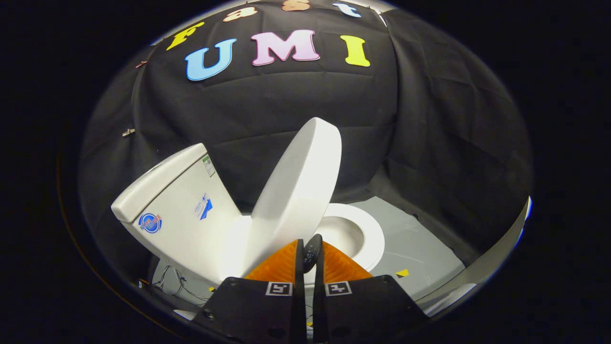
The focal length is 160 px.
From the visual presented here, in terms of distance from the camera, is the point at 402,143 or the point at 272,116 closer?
the point at 272,116

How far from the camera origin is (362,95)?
0.70 meters

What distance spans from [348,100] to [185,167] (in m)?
0.78

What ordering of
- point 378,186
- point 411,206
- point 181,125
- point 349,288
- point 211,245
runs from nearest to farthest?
point 349,288 < point 211,245 < point 181,125 < point 411,206 < point 378,186

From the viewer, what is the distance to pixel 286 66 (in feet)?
1.83

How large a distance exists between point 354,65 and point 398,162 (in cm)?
72.9

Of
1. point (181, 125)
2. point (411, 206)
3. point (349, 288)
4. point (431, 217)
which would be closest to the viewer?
point (349, 288)

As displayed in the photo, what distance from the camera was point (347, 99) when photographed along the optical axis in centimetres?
69.7

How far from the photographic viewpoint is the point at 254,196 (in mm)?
897

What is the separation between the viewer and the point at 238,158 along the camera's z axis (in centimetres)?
75.2

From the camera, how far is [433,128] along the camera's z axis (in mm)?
613

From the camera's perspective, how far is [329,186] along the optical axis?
14.6 cm

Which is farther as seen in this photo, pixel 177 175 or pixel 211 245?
pixel 211 245

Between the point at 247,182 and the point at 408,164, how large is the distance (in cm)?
97.5

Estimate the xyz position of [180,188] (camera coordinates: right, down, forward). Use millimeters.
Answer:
(-266, 25, 241)

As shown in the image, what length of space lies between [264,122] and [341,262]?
2.420ft

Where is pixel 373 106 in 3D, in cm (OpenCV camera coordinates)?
(36.1, -46.4, 74.0)

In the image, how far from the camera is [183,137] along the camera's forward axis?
60.5 cm

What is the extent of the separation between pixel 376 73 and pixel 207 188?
3.289ft

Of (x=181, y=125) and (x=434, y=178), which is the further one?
(x=434, y=178)

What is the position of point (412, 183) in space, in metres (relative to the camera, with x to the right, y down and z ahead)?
(0.646, 0.035, 0.831)

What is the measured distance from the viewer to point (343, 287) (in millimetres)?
64

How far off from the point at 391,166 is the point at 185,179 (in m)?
1.08
